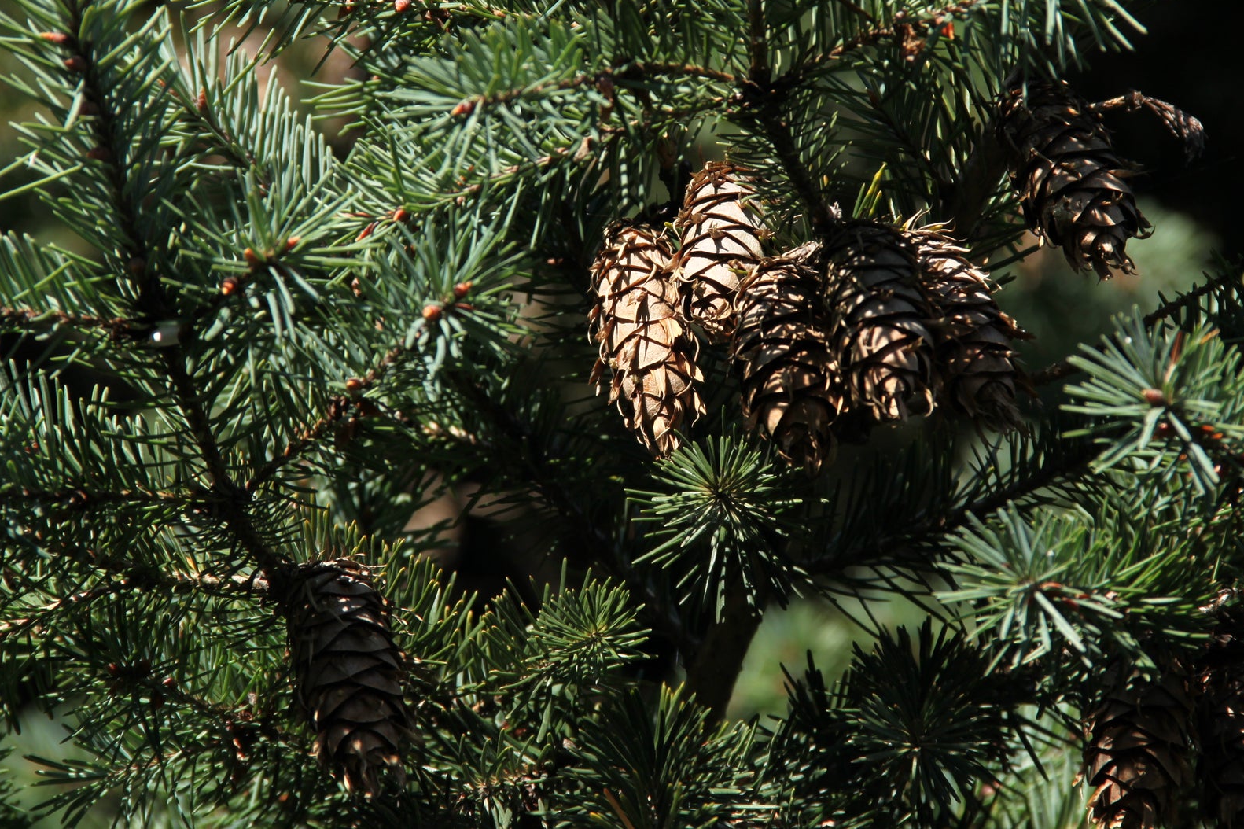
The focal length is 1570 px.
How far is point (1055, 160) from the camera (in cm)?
42.4
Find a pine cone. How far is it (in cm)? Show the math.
Pixel: (347, 673)
Edges: (321, 561), (376, 792)
Size in pixels = √((376 - 321)² + (792 - 561)²) = 237 px
Physical size ≈ 6.2 cm
Distance from the camera = focal length · physical size / size in pixels = 1570 · 6.2 / 237 = 41.1 cm
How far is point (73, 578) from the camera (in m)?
0.414
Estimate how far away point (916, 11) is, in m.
0.391
